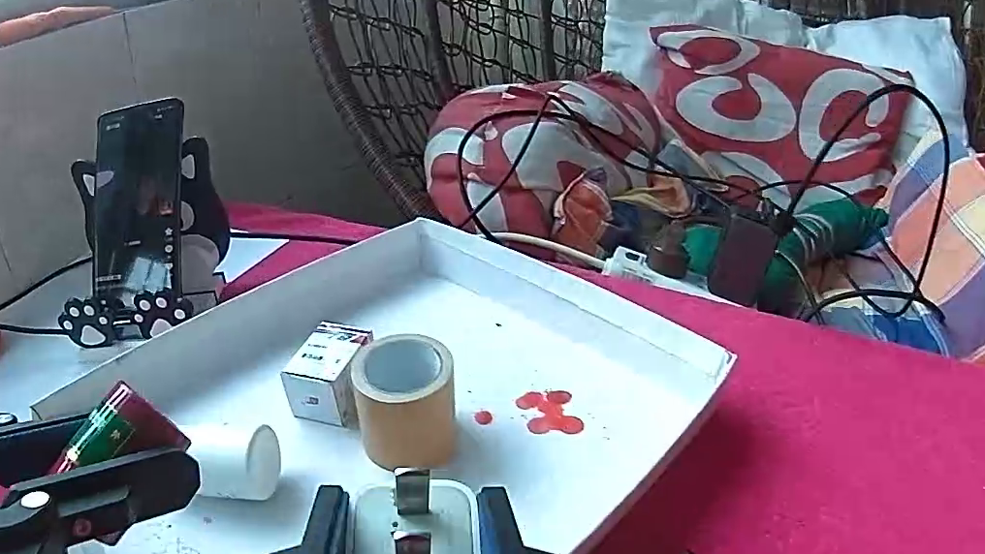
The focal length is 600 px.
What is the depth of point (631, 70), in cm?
71.9
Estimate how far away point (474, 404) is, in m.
0.322
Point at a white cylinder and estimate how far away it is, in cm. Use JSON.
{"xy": [245, 463], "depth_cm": 25.8}
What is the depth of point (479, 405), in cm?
32.1
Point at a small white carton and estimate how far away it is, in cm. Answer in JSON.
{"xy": [321, 376], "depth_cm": 30.0}
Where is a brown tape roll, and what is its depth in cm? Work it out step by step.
Location: (403, 405)
Edges: (354, 404), (454, 399)
Apparent span = sqrt((454 - 354)^2 + (404 - 399)^2) = 100 px
True span: about 4.6 cm
Depth = focal length * true span / apparent span = 600 * 4.6 / 100 = 27.6 cm
